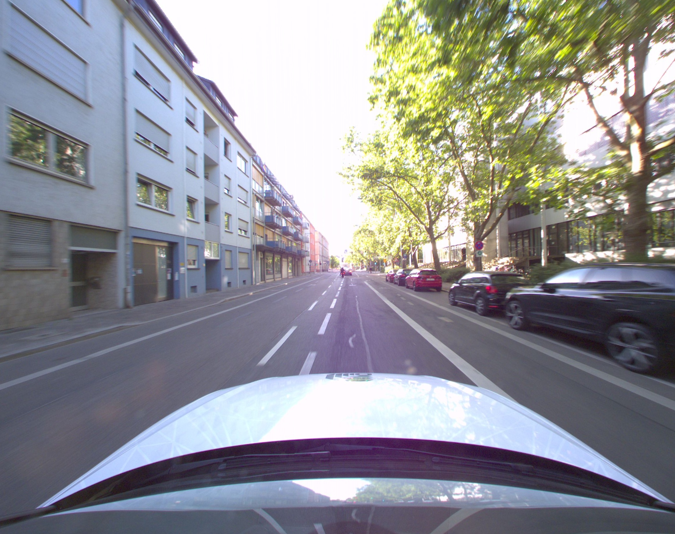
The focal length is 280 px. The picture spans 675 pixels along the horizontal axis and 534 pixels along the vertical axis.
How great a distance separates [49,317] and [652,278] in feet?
46.8

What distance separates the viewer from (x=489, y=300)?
8.68m

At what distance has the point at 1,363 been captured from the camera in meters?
5.47

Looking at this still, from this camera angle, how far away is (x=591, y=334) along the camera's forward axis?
4878 mm

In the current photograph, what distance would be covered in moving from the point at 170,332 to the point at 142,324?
268 centimetres

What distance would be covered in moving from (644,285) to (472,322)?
12.9 ft

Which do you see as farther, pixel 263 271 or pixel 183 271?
pixel 263 271

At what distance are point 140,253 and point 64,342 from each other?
23.1 ft

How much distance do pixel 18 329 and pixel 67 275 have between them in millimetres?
2146

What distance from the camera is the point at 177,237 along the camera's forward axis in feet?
50.2

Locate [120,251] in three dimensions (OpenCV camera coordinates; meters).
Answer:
(-8.69, -0.62, 11.53)

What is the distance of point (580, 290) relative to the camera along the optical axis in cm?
511

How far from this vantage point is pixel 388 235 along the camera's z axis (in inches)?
1923

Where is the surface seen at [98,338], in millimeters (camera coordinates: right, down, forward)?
(-6045, 1786, 7326)

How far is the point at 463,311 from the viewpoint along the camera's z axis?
32.0 ft

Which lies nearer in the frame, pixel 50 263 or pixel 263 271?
pixel 50 263

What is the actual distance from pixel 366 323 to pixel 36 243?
9975 mm

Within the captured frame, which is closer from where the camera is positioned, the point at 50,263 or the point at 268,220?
the point at 50,263

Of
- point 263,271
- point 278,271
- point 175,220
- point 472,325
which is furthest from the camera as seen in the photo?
point 278,271

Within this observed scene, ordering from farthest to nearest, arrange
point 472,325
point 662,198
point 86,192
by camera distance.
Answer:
point 662,198
point 86,192
point 472,325

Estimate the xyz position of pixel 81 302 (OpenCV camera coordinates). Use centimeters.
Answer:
(-999, 137, 1134)

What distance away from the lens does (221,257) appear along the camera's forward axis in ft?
66.9

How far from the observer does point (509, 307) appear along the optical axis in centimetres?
734
